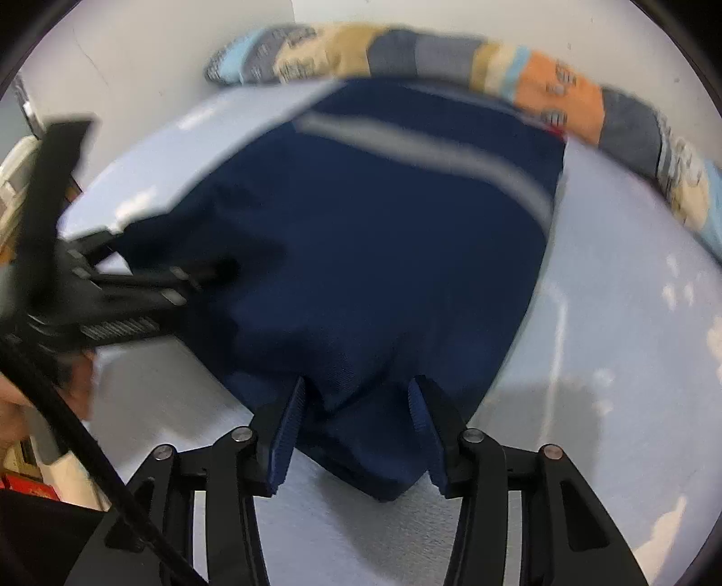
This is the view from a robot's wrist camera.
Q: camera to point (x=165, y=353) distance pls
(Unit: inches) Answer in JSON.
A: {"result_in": 6.5}
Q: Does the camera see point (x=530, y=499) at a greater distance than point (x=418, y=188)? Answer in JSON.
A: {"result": false}
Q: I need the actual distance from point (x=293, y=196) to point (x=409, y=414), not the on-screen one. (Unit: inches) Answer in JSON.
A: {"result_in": 5.7}
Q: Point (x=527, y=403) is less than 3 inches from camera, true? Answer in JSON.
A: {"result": false}
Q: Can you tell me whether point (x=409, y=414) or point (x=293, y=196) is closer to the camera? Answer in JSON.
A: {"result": "point (x=409, y=414)"}
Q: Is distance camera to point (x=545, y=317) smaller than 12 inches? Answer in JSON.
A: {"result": true}
